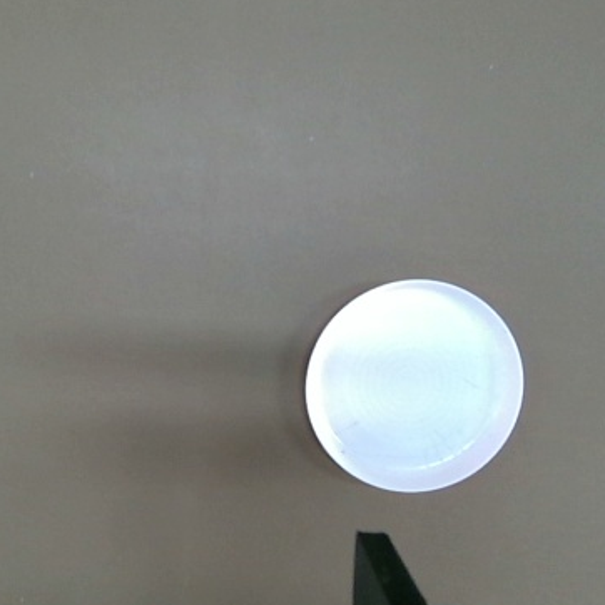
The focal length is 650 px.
Compared with the jaws, the white round plate at pixel (x=415, y=380) is off to the right.
The white round plate at pixel (x=415, y=380) lies ahead of the gripper tips, along the gripper axis, by 0.395m.
